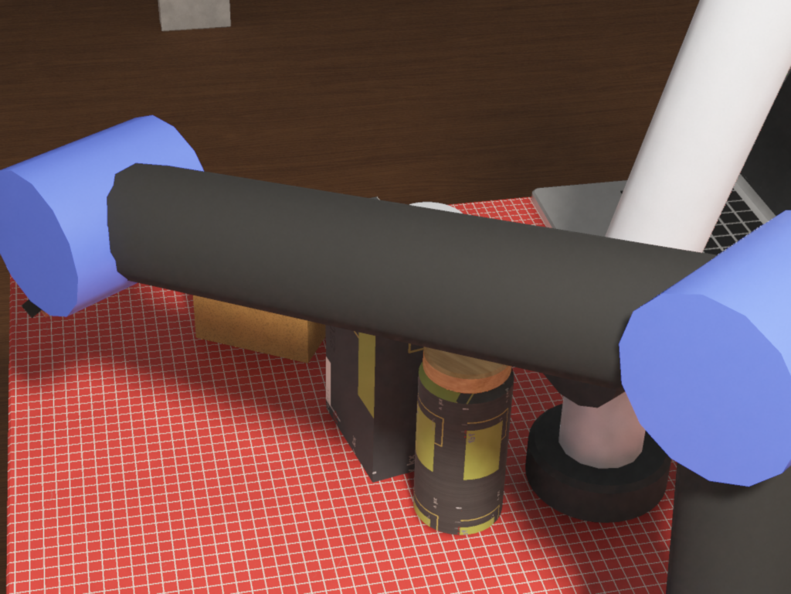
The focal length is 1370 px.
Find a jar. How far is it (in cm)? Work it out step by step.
Pixel: (461, 441)
Opposite edges: (415, 438), (507, 447)
Apparent span = √((507 - 415)² + (447 - 438)²) = 92 px
Physical span ≈ 6.1 cm
Depth = focal length · physical span / apparent span = 1370 · 6.1 / 92 = 90.8 cm
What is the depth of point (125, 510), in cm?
95.8
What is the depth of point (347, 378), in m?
0.989
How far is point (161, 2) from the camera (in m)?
3.763
